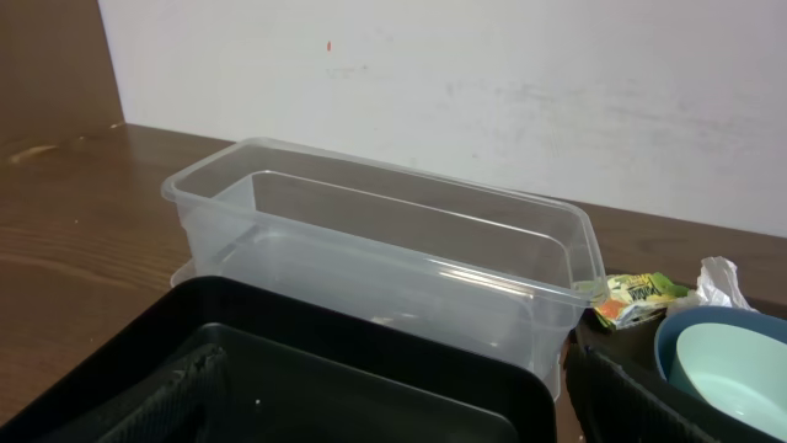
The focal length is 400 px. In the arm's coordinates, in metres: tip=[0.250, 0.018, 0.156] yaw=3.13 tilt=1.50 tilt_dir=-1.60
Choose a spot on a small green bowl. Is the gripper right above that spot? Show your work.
Small green bowl: at (731, 362)
Spot straight below the gripper: below the image
Offset right in the image ≈ 0.279 m
Offset up in the image ≈ 0.143 m
Image right, in the arm's axes = (cos(yaw), sin(yaw)) = (cos(3.13), sin(3.13)) = (-1.000, 0.012)
Image up, in the arm's axes = (-sin(yaw), cos(yaw)) = (-0.012, -1.000)
Move = offset right × image right + offset up × image up = 0.279 × (-1.000, 0.012) + 0.143 × (-0.012, -1.000) = (-0.281, -0.140) m
Goal = tip + move = (0.250, 0.018) + (-0.281, -0.140) = (-0.031, -0.122) m
Length of the move = √((-0.281)² + (-0.140)²) = 0.314 m
Lined up (within 0.02 m)? 0.314 ≥ 0.02, so no
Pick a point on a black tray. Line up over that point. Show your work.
Black tray: at (337, 379)
Spot straight below the gripper: below the image
Offset right in the image ≈ -0.017 m
Offset up in the image ≈ 0.124 m
Image right, in the arm's axes = (cos(yaw), sin(yaw)) = (cos(3.13), sin(3.13)) = (-1.000, 0.012)
Image up, in the arm's axes = (-sin(yaw), cos(yaw)) = (-0.012, -1.000)
Move = offset right × image right + offset up × image up = -0.017 × (-1.000, 0.012) + 0.124 × (-0.012, -1.000) = (0.016, -0.124) m
Goal = tip + move = (0.250, 0.018) + (0.016, -0.124) = (0.266, -0.106) m
Length of the move = √(0.016² + (-0.124)²) = 0.125 m
Lined up before moving (within 0.02 m)? 0.125 ≥ 0.02, so no
